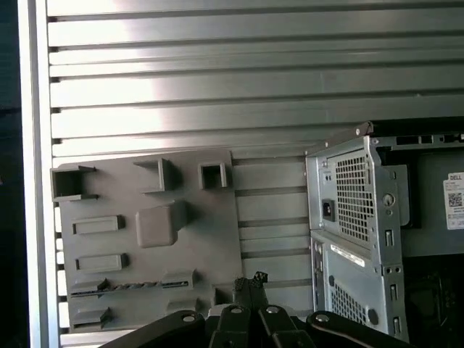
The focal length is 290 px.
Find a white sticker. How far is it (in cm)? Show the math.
Pixel: (453, 186)
Edge pixels: (453, 173), (453, 229)
Apparent size = 229 − 173 = 56 px
Real size ≈ 4.2 cm
Distance from the camera = focal length × real size / apparent size = 290 × 4.2 / 56 = 21.8 cm
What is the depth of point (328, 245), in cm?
29.8
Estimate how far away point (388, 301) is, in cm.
19.6
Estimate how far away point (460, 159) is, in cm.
21.5
